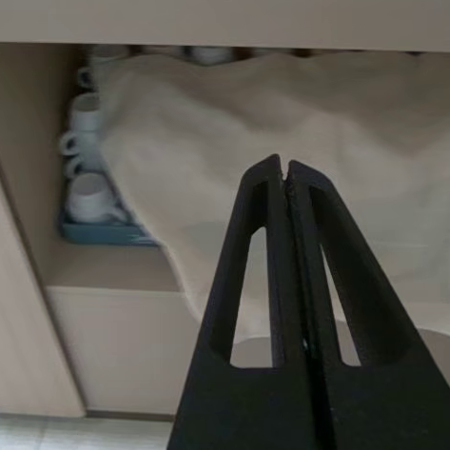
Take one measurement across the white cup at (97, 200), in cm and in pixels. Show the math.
Physical size ≈ 7.3 cm
Edge pixels: (97, 173), (97, 223)
Size in pixels = 223 - 173 = 50 px
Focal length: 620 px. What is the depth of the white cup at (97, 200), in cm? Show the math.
Distance = focal length * physical size / size in pixels = 620 * 7.3 / 50 = 90.5 cm
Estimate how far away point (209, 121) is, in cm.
85.6
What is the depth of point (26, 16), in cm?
59.1
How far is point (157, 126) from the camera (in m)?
0.86
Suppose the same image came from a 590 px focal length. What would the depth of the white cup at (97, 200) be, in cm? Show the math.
Distance = focal length * physical size / size in pixels = 590 * 7.3 / 50 = 86.1 cm
